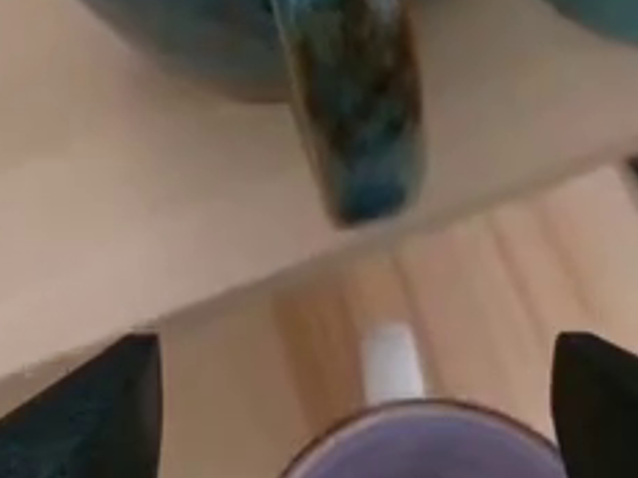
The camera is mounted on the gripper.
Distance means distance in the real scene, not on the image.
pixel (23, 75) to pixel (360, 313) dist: 164 millimeters
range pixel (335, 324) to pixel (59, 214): 155 millimeters
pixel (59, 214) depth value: 201 millimeters
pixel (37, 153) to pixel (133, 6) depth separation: 60 millimeters
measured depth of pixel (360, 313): 339 millimeters
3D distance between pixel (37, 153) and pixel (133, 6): 72 millimeters
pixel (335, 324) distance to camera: 337 millimeters
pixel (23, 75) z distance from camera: 218 millimeters
